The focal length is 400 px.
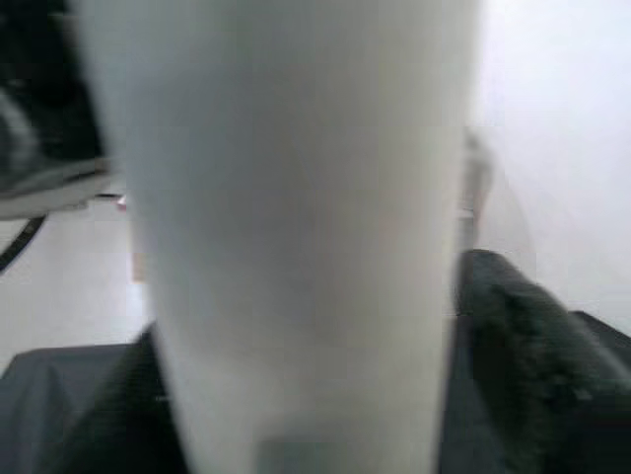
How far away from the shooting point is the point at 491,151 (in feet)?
2.54

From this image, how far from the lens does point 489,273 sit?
0.265 feet

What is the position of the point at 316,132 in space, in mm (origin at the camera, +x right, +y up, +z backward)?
(0, 12, -47)

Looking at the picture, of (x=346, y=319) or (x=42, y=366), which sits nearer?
(x=346, y=319)

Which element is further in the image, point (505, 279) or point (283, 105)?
point (505, 279)

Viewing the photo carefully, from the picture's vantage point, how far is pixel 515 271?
0.268 feet

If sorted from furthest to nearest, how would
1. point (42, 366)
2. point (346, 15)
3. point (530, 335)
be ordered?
point (42, 366) > point (530, 335) > point (346, 15)

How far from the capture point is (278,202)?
0.165 ft

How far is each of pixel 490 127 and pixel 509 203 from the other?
15.5 centimetres

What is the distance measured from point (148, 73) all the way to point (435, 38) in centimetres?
4.2

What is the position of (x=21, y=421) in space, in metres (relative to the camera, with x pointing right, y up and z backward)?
(-0.284, -0.182, -0.389)

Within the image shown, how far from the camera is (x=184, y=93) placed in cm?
4.7

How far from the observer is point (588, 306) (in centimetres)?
60.6

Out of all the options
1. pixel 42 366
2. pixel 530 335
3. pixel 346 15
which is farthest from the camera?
pixel 42 366

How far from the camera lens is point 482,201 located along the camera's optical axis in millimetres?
797

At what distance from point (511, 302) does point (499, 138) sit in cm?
78.3

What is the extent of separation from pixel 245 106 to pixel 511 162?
0.80 m

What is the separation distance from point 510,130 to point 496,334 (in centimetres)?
77.4

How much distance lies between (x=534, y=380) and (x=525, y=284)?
0.72 inches

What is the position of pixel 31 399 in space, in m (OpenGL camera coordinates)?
(-0.290, -0.170, -0.410)

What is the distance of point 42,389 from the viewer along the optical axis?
0.42 m

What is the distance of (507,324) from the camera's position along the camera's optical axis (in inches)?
2.74

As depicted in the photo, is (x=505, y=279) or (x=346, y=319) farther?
(x=505, y=279)
